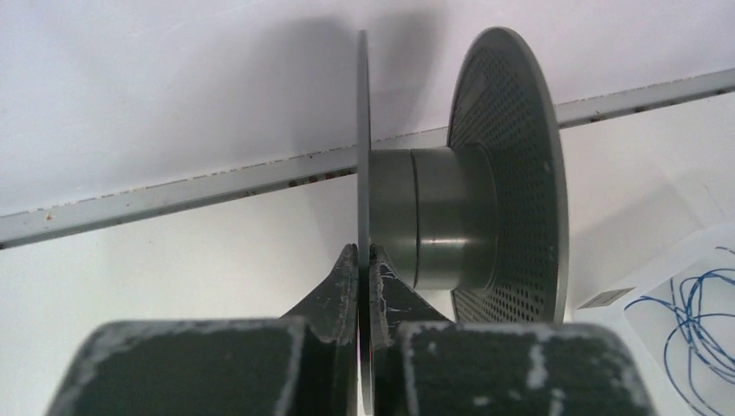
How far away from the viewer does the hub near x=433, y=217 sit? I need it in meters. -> 0.163 meters.
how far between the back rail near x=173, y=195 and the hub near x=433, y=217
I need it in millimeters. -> 232 millimeters.
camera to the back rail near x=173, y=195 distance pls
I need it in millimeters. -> 300 millimeters.
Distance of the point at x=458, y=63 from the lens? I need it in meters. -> 0.255 meters.
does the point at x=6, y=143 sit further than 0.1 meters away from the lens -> Yes.
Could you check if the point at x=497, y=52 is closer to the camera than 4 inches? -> No.
